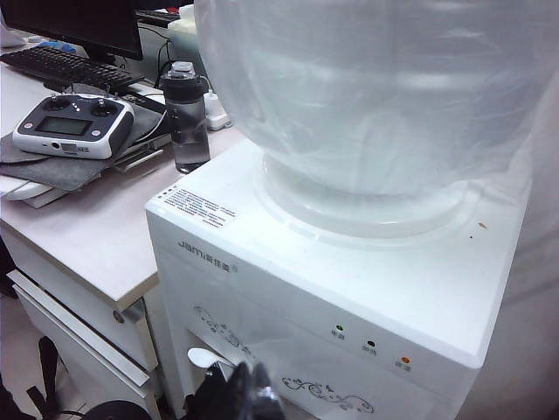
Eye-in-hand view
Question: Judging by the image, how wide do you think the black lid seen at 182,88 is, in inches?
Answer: That'd be about 1.7 inches.

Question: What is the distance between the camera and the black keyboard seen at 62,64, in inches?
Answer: About 41.0 inches from the camera.

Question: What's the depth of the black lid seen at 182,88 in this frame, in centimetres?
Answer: It's roughly 69.6 centimetres from the lens.

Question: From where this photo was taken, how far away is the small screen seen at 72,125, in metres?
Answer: It's 0.696 metres away.

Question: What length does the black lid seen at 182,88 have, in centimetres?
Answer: Around 7.5 centimetres long.

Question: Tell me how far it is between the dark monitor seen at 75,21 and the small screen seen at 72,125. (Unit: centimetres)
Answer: Roughly 41.4 centimetres in a straight line.

